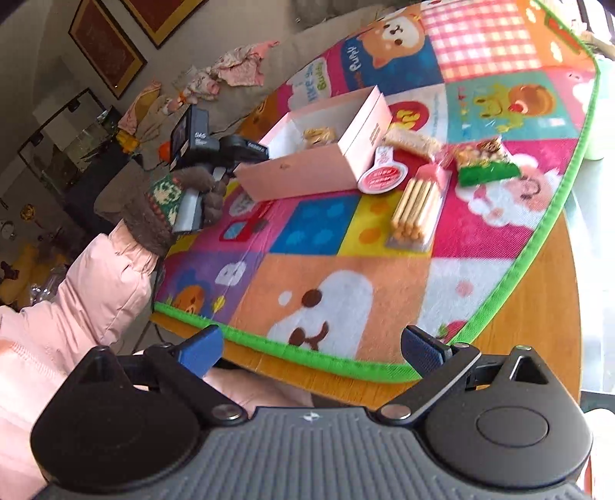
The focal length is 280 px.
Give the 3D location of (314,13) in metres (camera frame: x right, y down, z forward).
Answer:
(0.009, -1.149, 0.974)

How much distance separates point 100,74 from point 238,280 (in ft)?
10.001

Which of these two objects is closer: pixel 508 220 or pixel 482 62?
pixel 508 220

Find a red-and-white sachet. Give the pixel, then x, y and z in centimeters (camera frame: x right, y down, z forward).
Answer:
(380, 173), at (8.3, -10.5, 33.2)

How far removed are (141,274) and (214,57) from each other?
1.731m

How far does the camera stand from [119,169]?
6.940 ft

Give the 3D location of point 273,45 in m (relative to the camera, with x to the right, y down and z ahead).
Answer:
(-0.194, -1.058, 1.126)

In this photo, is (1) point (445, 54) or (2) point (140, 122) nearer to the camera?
(1) point (445, 54)

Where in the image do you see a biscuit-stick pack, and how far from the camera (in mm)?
[416, 209], 255 mm

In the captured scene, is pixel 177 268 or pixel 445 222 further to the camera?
pixel 177 268

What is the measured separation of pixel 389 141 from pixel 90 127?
3.257 meters

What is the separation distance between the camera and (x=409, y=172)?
13.00 inches

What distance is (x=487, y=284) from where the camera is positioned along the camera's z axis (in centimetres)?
19.7

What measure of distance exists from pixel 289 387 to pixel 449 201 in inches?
9.53

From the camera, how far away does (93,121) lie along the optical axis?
2.146m

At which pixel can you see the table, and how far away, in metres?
(538, 307), 0.163 metres

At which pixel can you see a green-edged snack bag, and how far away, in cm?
(486,162), 25.3 cm

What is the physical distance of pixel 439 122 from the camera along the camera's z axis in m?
0.373

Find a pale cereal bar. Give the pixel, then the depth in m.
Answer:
(413, 144), 0.327 m

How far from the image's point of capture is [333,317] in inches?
9.89

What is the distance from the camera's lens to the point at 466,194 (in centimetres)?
26.5

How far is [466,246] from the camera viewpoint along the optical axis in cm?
22.9
